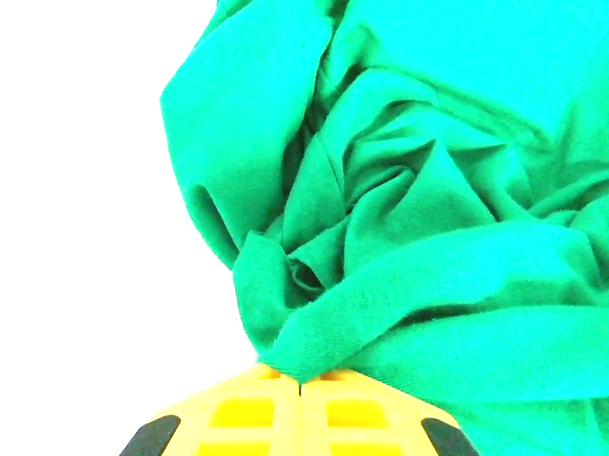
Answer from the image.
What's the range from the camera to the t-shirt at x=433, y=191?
Approximately 0.147 m

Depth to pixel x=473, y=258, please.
Approximately 0.099 m

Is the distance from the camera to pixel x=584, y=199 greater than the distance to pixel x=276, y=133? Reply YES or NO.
YES

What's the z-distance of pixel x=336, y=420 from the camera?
Approximately 0.072 m

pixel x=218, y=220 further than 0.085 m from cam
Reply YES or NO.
YES

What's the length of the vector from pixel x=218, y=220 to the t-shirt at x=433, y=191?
Approximately 0.083 m

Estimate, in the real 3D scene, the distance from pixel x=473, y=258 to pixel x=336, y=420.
Approximately 0.054 m

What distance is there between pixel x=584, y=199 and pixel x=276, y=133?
Approximately 0.140 m

